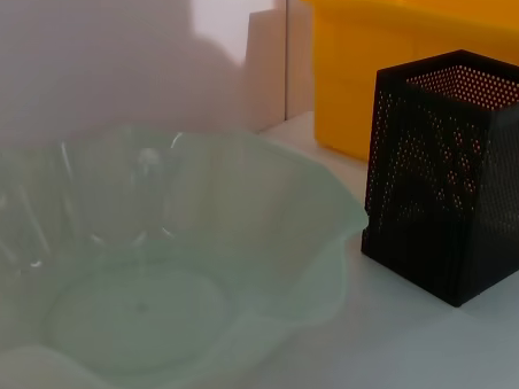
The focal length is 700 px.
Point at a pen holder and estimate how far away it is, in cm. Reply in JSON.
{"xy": [466, 169], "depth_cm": 33.2}
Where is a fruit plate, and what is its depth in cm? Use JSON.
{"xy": [137, 272], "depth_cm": 38.1}
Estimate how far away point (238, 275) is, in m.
0.383
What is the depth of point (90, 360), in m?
0.320
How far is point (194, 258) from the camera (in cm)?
39.5
